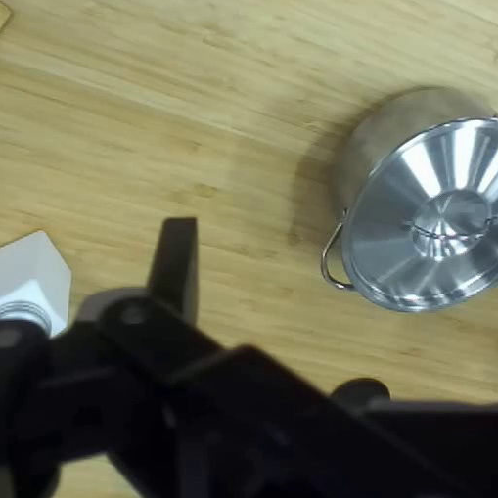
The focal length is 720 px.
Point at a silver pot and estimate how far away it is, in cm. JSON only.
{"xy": [444, 172], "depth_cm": 36.8}
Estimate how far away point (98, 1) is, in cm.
35.3
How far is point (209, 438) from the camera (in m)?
0.09
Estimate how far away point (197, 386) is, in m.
0.09
